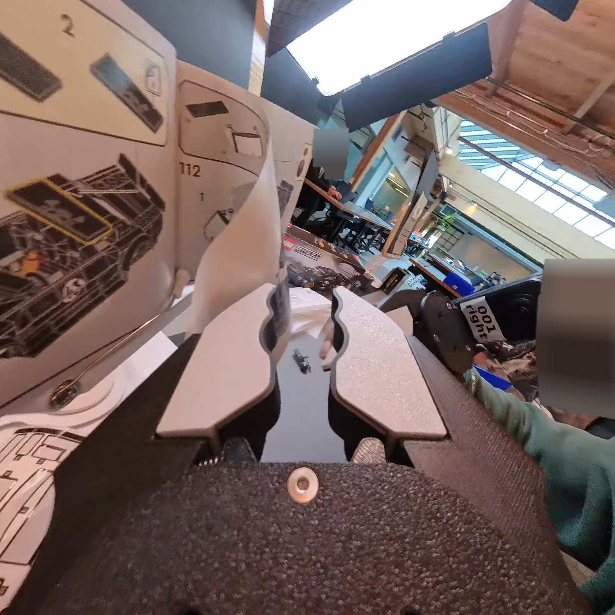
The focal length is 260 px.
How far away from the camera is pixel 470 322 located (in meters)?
0.238

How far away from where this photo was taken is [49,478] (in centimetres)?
18.5

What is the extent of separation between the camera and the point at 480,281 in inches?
186.68

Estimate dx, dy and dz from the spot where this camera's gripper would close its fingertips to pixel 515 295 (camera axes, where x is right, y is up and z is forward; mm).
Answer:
(154, 0, 46)

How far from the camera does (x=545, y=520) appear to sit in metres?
0.049

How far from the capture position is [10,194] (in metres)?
0.068

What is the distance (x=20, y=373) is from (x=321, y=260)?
1.866 feet

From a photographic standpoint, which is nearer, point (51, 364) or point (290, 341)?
point (51, 364)

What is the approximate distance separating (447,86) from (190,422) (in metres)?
0.583

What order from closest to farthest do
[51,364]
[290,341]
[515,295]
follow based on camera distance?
[51,364], [515,295], [290,341]

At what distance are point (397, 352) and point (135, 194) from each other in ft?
0.392

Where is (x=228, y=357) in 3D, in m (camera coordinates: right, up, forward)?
(-0.025, -0.016, 0.082)

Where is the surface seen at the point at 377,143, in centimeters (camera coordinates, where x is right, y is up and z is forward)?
(134.8, 315.6, 497.0)

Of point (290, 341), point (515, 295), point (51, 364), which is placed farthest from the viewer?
point (290, 341)

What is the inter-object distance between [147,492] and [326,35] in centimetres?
50.0

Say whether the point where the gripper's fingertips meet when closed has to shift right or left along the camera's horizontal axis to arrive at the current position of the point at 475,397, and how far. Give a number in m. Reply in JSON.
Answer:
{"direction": "right", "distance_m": 0.219}

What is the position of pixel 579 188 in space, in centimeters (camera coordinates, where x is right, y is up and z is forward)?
(504.7, 221.6, 479.2)

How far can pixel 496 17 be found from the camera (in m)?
2.917

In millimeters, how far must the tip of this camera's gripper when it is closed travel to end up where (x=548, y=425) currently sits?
424

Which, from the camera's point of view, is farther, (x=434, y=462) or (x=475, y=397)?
(x=475, y=397)

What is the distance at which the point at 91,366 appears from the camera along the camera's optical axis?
11.2 cm

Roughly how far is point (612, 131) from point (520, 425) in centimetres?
549.2

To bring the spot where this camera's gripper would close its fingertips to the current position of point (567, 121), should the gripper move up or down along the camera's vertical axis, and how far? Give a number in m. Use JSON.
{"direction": "up", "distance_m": 2.641}

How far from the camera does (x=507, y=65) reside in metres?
3.635

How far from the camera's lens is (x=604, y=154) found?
11.652 feet

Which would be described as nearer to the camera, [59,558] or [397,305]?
[59,558]
